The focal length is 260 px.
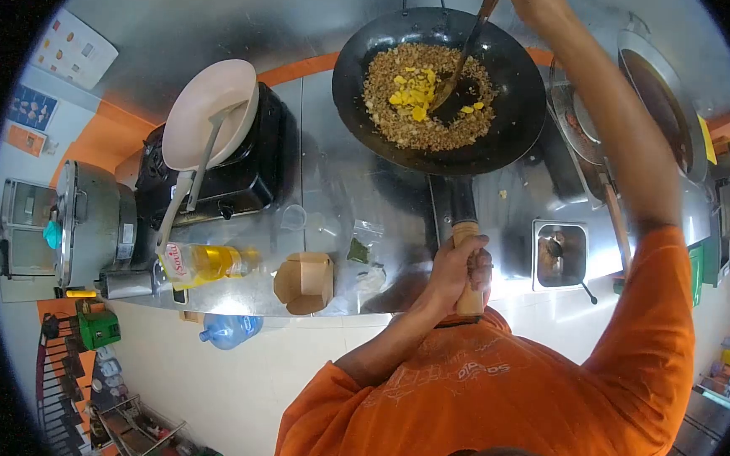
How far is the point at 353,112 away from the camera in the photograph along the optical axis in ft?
1.423

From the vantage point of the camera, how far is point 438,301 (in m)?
0.304

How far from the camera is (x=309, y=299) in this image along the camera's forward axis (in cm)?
61.4

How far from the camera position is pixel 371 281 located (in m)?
0.575

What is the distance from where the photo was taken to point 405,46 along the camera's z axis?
45.2 cm

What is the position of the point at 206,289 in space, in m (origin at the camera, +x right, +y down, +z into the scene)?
(-0.489, 0.182, 0.661)

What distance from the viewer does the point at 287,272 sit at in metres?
0.546

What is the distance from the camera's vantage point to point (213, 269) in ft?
1.814

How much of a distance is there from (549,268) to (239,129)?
0.783 m

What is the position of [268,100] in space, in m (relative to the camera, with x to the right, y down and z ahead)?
(-0.261, -0.339, 0.592)

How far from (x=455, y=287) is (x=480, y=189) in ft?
1.390

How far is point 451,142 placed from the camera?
450 millimetres

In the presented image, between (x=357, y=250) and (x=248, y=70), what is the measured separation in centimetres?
49.2

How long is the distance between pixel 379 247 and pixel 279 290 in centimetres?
25.2

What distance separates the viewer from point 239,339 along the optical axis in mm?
1214

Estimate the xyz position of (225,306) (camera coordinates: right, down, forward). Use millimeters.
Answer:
(-426, 231, 669)
